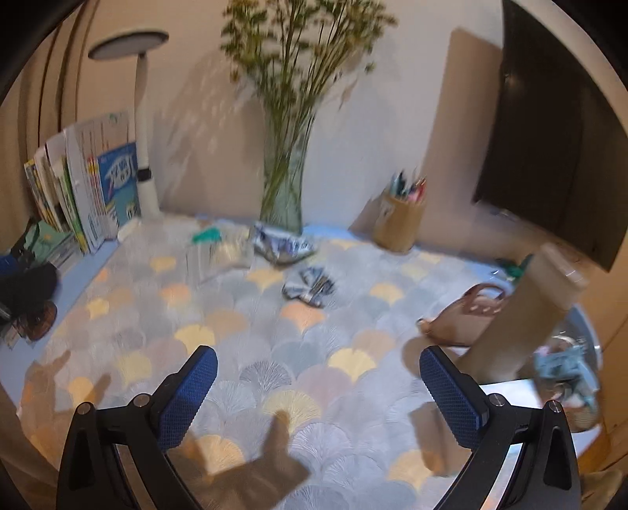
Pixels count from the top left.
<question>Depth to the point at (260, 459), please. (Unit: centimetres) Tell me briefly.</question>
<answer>Depth: 17.3 cm.</answer>
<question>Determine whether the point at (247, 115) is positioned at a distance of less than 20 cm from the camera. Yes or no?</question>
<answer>no</answer>
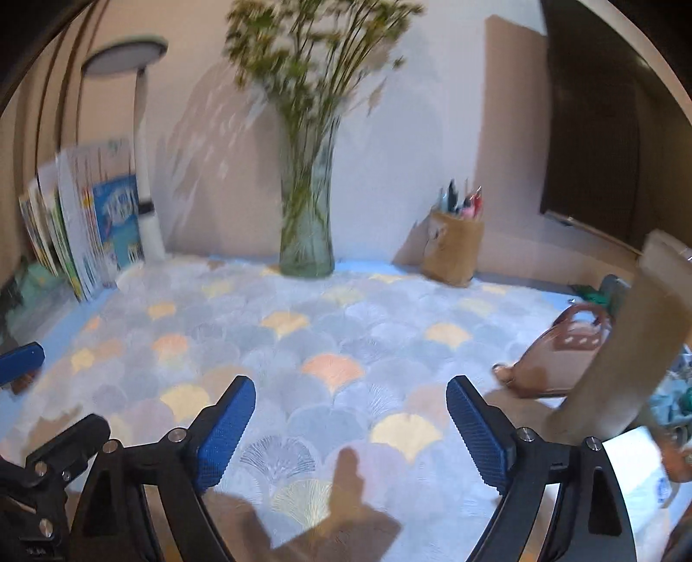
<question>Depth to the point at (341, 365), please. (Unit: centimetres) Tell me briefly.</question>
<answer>Depth: 25.8 cm.</answer>
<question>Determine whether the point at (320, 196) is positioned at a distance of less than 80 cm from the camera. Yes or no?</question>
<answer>yes</answer>
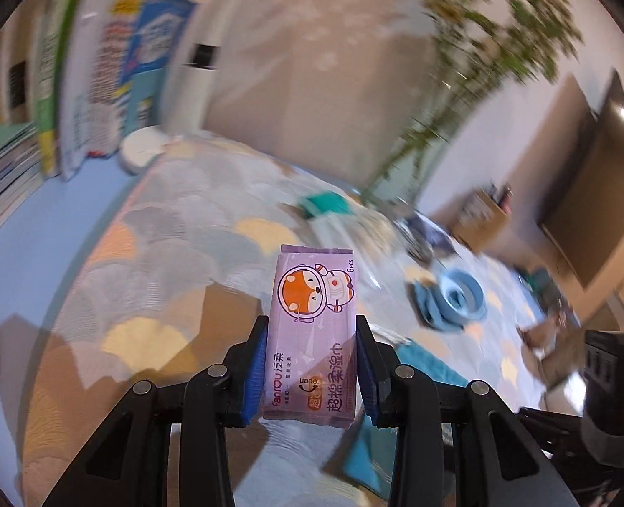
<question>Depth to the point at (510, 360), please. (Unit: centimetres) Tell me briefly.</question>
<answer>Depth: 25.7 cm.</answer>
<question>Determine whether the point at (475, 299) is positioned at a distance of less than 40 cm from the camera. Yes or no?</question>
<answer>yes</answer>
